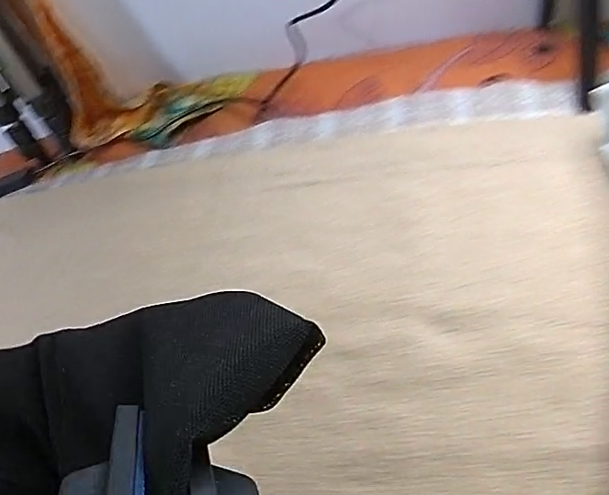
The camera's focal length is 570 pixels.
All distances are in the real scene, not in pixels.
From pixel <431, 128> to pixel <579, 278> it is 15.5 centimeters.
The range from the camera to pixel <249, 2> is 44.6 centimeters.
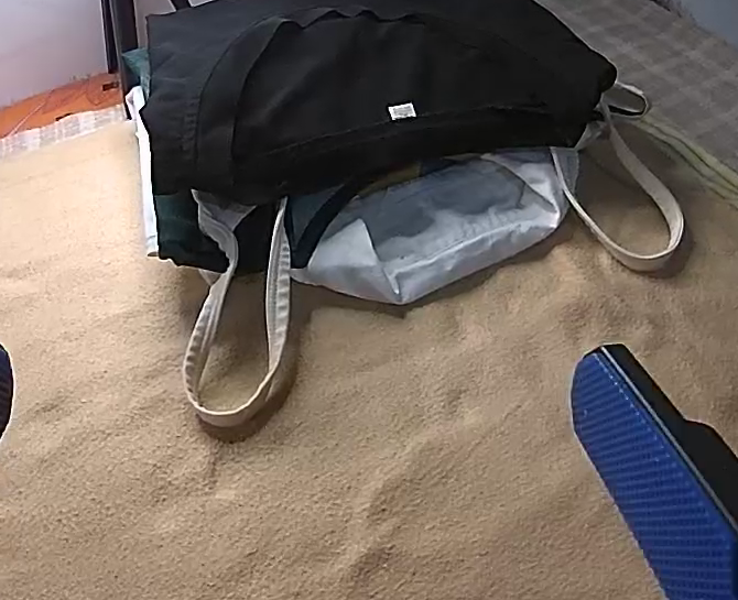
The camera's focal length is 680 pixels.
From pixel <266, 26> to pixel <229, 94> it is 6.5 centimeters.
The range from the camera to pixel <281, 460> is 28.9 centimeters.
